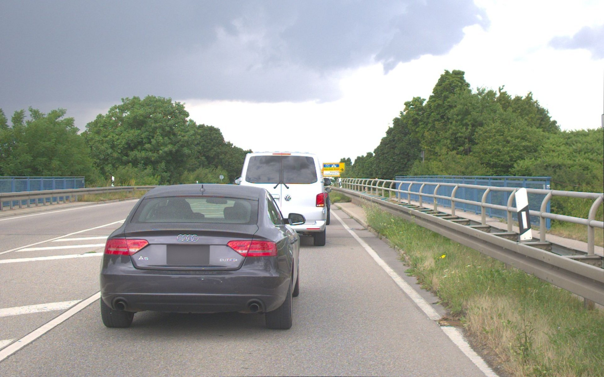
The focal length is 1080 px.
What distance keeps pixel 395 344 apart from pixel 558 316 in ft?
4.89

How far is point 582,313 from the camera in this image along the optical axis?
9.91m

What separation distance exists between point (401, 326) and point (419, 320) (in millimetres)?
595

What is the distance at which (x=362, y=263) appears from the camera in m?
18.4

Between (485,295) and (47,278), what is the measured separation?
6.78 m

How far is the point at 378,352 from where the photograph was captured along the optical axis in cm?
921

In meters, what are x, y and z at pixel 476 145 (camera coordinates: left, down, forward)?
(-9.83, -2.17, 59.93)

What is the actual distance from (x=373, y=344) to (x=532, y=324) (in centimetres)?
142

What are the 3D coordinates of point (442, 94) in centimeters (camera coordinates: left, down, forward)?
(-836, -528, 6335)

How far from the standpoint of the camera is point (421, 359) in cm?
897

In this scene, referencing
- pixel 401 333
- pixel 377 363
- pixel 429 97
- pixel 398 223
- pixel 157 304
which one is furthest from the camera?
pixel 429 97

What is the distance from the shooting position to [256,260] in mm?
9492

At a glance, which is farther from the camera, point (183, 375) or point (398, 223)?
point (398, 223)

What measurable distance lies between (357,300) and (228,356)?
4157 millimetres

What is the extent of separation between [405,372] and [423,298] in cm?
493

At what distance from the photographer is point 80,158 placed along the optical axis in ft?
182

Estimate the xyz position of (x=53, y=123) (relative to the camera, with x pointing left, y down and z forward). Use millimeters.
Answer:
(12753, -3121, 55750)

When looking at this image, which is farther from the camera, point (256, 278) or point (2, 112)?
point (2, 112)

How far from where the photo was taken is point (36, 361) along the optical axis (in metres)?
8.68

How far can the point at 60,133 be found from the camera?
5610 cm

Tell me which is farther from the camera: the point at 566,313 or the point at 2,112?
the point at 2,112

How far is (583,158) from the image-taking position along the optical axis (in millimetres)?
56492

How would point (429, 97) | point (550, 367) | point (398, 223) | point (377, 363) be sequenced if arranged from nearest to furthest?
point (550, 367) < point (377, 363) < point (398, 223) < point (429, 97)
